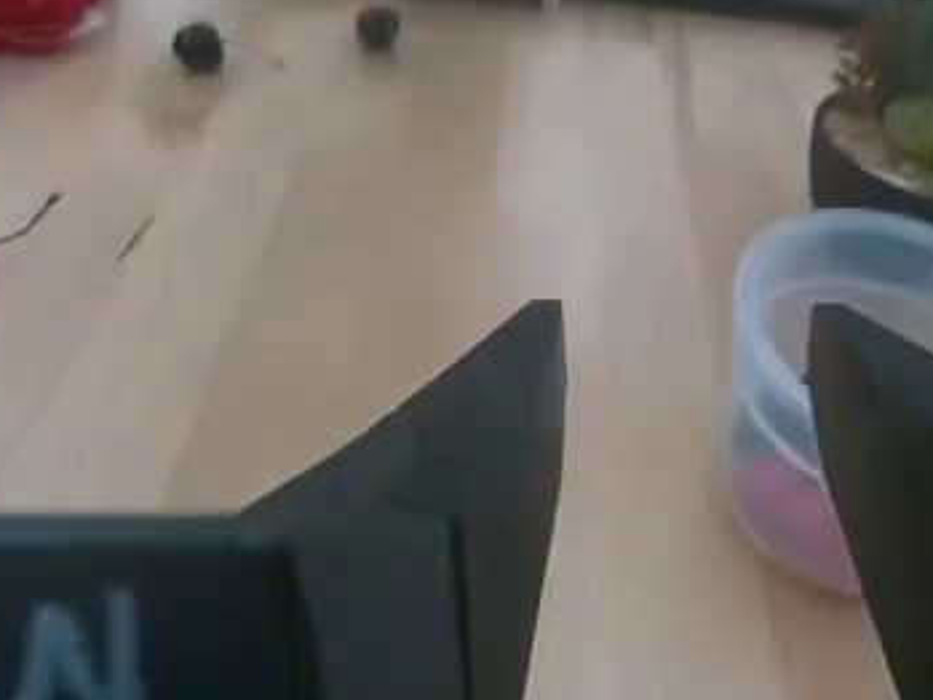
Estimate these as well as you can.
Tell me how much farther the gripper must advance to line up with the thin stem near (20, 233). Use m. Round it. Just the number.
0.22

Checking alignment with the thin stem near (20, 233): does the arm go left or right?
left

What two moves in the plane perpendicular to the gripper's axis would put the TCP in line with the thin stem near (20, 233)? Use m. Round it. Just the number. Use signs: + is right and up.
[-0.24, -0.07]

